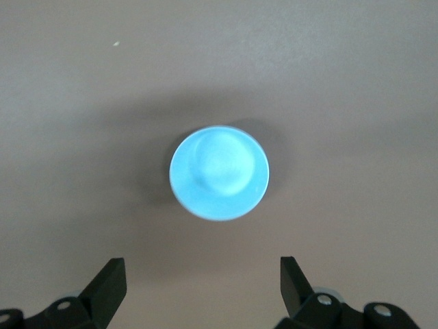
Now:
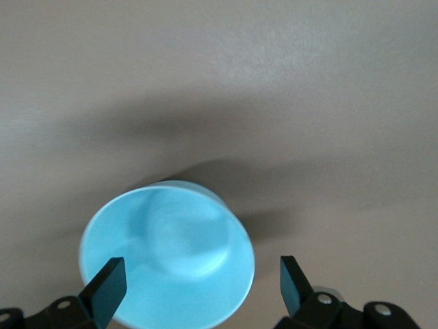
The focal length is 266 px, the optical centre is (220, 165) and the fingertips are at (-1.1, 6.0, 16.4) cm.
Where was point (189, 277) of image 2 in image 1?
[225, 193]
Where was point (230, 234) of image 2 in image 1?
[253, 165]
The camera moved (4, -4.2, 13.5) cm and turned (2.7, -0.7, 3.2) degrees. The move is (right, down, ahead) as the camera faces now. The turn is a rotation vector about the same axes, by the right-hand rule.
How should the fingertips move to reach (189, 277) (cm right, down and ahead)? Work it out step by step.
In image 1: (225, 193)
Lens distortion: small
Corrected for the turn = (225, 193) rotated by (-2.7, 0.7, -3.2) degrees = (230, 205)
Disparity in y = 205 − 277 = -72 px
Pixels from centre = 205 − 165 = 40 px
Depth = (focal length × move down − pixels from centre × move ahead) / disparity = (266 × (-4.2) − 40 × 13.5) / (-72) = (-1117.2 − 540) / (-72) = -1657.2 / (-72) = 23.0 cm
Right of the camera = (x − centre x) × depth / focal length = (189 − 220) × 23.0 / 266 = -2.7 cm
Down from the camera = (y − centre y) × depth / focal length = (277 − 165) × 23.0 / 266 = 9.7 cm
Offset = (right, down, depth) − fingertips = (-2.7, 9.7, 23.0) − (-1.1, 6.0, 16.4) = (-1.6, 3.7, 6.6) cm
If I closed now, would that point be between the fingertips? no
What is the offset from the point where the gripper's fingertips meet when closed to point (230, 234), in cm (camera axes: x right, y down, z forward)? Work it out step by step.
In image 1: (253, 165)
Lens distortion: small
Corrected for the turn = (253, 165) rotated by (-2.7, 0.7, -3.2) degrees = (257, 176)
Disparity in y = 176 − 234 = -58 px
Pixels from centre = 176 − 165 = 11 px
Depth = (focal length × move down − pixels from centre × move ahead) / disparity = (266 × (-4.2) − 11 × 13.5) / (-58) = (-1117.2 − 148.5) / (-58) = -1265.7 / (-58) = 21.8 cm
Right of the camera = (x − centre x) × depth / focal length = (230 − 220) × 21.8 / 266 = 0.8 cm
Down from the camera = (y − centre y) × depth / focal length = (234 − 165) × 21.8 / 266 = 5.7 cm
Offset = (right, down, depth) − fingertips = (0.8, 5.7, 21.8) − (-1.1, 6.0, 16.4) = (1.9, -0.3, 5.4) cm
If I closed now, would that point be between the fingertips? no
